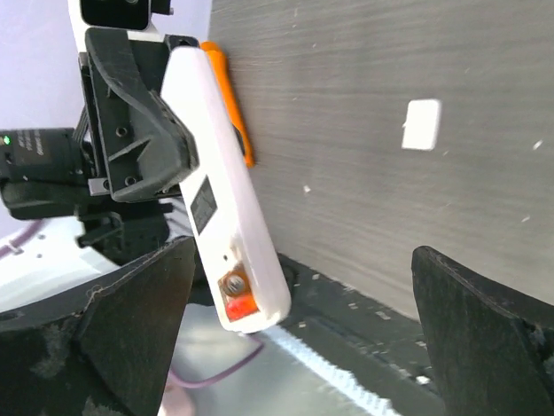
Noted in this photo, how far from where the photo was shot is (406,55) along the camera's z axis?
0.393 meters

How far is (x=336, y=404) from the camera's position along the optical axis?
0.467m

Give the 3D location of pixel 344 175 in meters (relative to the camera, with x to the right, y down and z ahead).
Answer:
(0.083, -0.040, 0.461)

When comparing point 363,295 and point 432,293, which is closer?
point 432,293

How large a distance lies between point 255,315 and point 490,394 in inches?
3.59

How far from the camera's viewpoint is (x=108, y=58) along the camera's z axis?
0.731 ft

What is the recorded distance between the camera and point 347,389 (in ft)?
1.487

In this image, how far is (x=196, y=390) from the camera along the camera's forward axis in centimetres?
75.1

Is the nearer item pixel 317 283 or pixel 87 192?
pixel 87 192

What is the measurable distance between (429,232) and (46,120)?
0.621 meters

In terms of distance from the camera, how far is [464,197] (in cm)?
34.5

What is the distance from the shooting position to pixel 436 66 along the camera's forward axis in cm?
36.6

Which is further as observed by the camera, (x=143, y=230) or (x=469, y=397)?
(x=143, y=230)

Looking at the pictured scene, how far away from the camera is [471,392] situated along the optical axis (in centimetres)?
9.2

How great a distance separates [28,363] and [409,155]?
380mm

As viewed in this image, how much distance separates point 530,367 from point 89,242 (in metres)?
0.351

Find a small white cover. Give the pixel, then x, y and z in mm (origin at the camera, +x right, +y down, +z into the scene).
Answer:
[421, 123], at (147, -85, 377)

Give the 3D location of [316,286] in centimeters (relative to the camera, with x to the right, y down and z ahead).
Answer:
(5.2, 10.3, 49.6)
